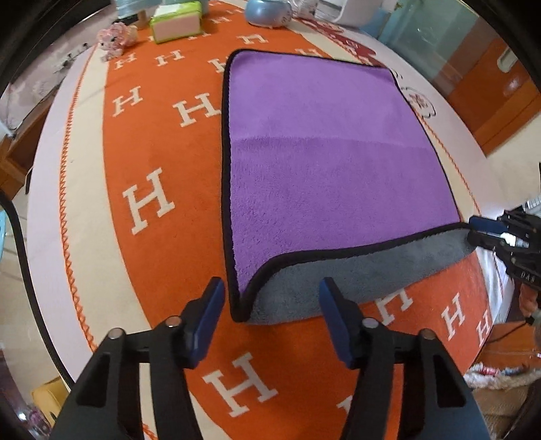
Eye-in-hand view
1. From the camera's point of view, is the point at (372, 103) or the point at (305, 128) farther away?
point at (372, 103)
2. At what distance from the camera does the orange tablecloth at (151, 141) appear, in centimeters? Just the number.
17.7
3. Find the real distance, not the image one, between the point at (312, 80) and the orange tablecloth at (151, 141). I need it in centimeters. Just the number.
21.1
4. Which of these two is further from the camera: the point at (200, 381), the point at (312, 80)?
point at (312, 80)
